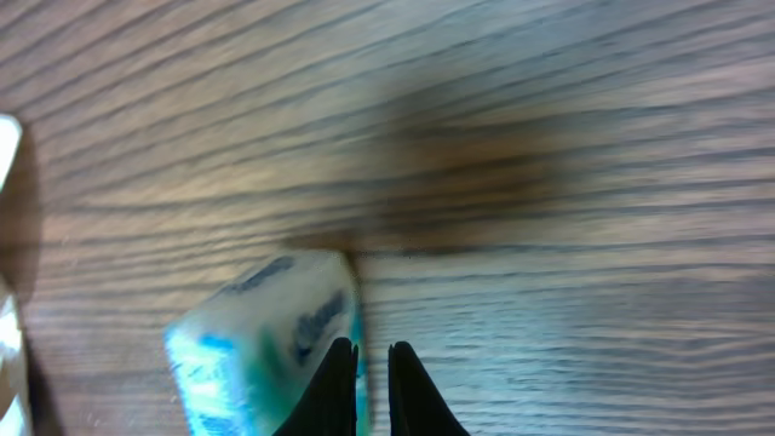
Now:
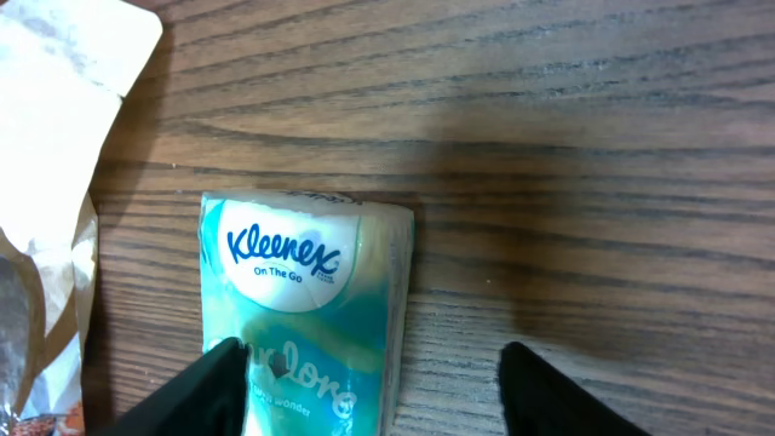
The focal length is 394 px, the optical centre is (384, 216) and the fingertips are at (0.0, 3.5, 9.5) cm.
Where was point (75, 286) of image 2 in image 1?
[5, 359]
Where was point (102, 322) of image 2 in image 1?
[40, 383]
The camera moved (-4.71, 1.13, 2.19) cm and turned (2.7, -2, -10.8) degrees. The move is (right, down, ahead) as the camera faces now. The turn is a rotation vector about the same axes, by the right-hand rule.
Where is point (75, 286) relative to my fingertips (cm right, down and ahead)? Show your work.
Match in image 1: (5, 359)
Lens distortion: small
Corrected for the turn = (5, 359) rotated by (-2.7, 2, 10.8) degrees = (5, 304)
Parallax in x = 5 - 75 = -70 px
Pixels from centre = 5 - 384 = -379 px
Depth = (focal length × move right - pixels from centre × move ahead) / parallax = (394 × (-4.71) - (-379) × 2.19) / (-70) = (-1855.74 - (-830.01)) / (-70) = -1025.73 / (-70) = 14.7 cm
Right of the camera ≈ -11.7 cm
Down from the camera ≈ 2.7 cm
From the fingertips = (right, down, depth) - fingertips = (-11.7, 2.7, 14.7) - (0.0, 3.5, 9.5) = (-11.7, -0.8, 5.2) cm
Between the fingers? no
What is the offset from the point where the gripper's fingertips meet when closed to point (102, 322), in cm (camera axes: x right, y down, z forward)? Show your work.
Match in image 1: (40, 383)
Lens distortion: small
Corrected for the turn = (40, 383) rotated by (-2.7, 2, 10.8) degrees = (32, 334)
Parallax in x = 32 - 102 = -70 px
Pixels from centre = 32 - 384 = -352 px
Depth = (focal length × move right - pixels from centre × move ahead) / parallax = (394 × (-4.71) - (-352) × 2.19) / (-70) = (-1855.74 - (-770.88)) / (-70) = -1084.86 / (-70) = 15.5 cm
Right of the camera ≈ -11.2 cm
Down from the camera ≈ 4.3 cm
From the fingertips = (right, down, depth) - fingertips = (-11.2, 4.3, 15.5) - (0.0, 3.5, 9.5) = (-11.2, 0.8, 6.0) cm
Between the fingers? no
